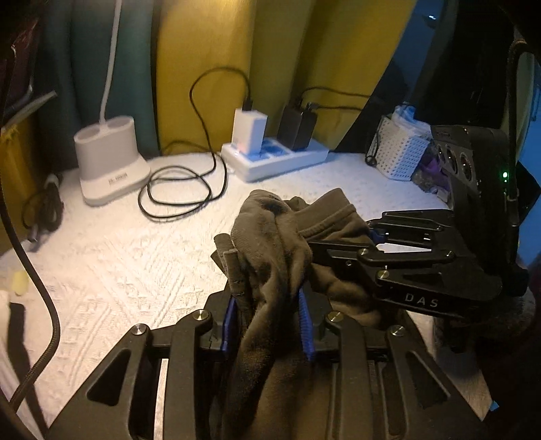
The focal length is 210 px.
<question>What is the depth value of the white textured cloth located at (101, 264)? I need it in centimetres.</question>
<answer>15 cm</answer>
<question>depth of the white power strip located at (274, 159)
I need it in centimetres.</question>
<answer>29 cm</answer>
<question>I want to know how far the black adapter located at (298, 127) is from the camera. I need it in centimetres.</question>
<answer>29 cm</answer>
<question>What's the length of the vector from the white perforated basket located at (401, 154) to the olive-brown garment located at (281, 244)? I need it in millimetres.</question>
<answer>397 mm</answer>
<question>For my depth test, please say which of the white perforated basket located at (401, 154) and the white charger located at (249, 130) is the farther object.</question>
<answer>the white perforated basket</answer>
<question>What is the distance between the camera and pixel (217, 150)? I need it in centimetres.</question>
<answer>32 cm</answer>
